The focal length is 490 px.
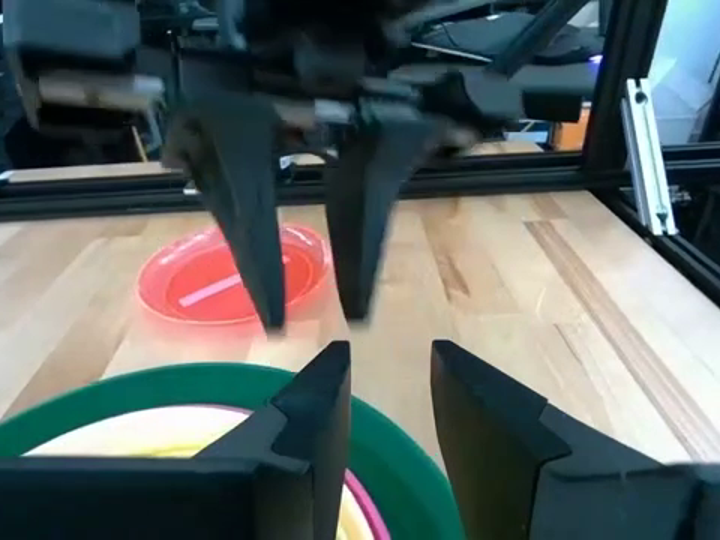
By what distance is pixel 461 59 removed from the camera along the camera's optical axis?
2.579 ft

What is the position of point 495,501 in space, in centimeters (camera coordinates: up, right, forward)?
(-3.4, 2.0, 7.1)

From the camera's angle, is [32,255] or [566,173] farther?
[566,173]

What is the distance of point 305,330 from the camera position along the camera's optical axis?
339 mm

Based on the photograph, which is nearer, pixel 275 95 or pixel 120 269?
pixel 275 95

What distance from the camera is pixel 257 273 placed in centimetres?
16.0

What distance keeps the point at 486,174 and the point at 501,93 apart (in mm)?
339

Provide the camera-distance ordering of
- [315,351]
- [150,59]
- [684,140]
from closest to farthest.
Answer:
1. [150,59]
2. [315,351]
3. [684,140]

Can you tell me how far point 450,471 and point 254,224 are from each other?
9.8 centimetres

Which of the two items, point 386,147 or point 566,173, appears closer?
point 386,147

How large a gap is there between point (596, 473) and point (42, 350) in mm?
374

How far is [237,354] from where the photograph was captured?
0.320 m

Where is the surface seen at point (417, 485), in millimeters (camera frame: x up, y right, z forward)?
(-92, 24, 207)

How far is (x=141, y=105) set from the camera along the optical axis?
0.135m

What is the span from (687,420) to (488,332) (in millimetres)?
118

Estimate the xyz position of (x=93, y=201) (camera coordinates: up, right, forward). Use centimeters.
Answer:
(7.5, -29.4, 52.2)

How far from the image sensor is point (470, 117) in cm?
19.7

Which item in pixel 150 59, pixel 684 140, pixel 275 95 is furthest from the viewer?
pixel 684 140

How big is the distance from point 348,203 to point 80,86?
0.096 meters

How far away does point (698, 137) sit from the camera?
8.796 ft

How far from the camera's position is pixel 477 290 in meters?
0.373

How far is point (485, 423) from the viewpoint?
7.4 cm

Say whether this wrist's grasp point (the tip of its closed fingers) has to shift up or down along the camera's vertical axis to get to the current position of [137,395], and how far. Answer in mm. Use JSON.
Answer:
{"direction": "down", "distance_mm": 43}

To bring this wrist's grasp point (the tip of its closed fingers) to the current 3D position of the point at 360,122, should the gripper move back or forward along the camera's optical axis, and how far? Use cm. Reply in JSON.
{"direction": "forward", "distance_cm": 7.0}

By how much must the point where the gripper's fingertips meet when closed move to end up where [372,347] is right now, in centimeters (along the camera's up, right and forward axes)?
(-3.1, 0.2, 21.2)

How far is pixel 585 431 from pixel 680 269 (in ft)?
1.315

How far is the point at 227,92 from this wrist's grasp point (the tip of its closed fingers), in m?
0.097
